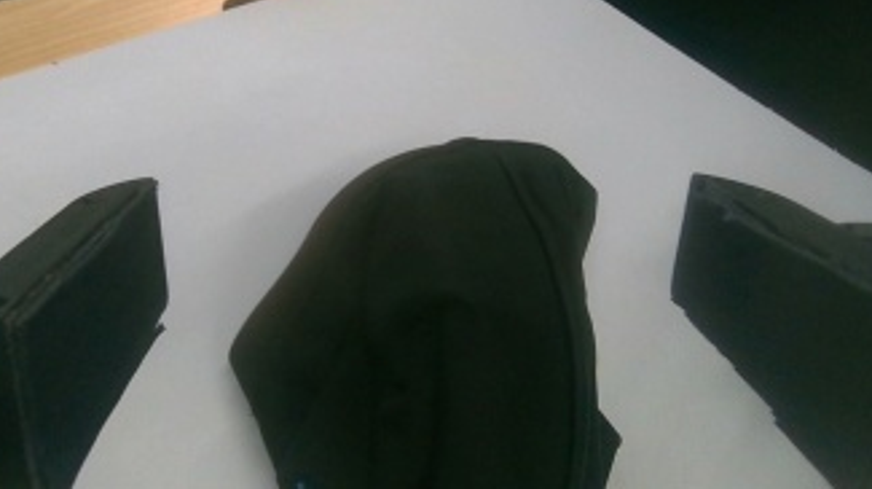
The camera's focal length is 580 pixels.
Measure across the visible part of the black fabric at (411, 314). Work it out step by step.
Actual size ≈ 11.8 cm
Opposite edges: (253, 314), (586, 314)
Apparent size = 586 - 253 = 333 px
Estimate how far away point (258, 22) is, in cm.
37.6
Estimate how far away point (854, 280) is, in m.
0.064
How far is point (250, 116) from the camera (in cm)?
32.2
